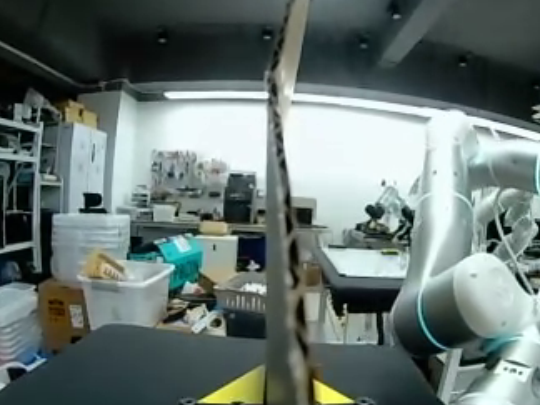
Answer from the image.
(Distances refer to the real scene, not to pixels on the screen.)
Pixel 234,20 and pixel 322,75 are 1.40 m apart.
Between pixel 70,49 and pixel 25,347, the distance is 3.73 m.
Weighing pixel 155,332 against pixel 505,65 for camera distance, the nearer is pixel 155,332.
